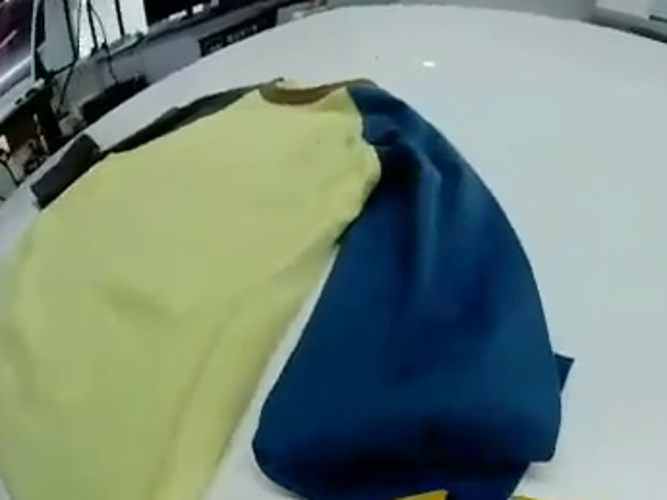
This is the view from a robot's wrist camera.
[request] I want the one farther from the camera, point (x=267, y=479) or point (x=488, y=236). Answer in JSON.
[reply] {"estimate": "point (x=488, y=236)"}
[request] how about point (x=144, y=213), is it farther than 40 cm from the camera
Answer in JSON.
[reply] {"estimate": false}
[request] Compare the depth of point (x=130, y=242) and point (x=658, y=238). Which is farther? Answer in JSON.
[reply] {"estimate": "point (x=130, y=242)"}
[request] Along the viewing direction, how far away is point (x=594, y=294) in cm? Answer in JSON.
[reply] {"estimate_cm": 15.6}
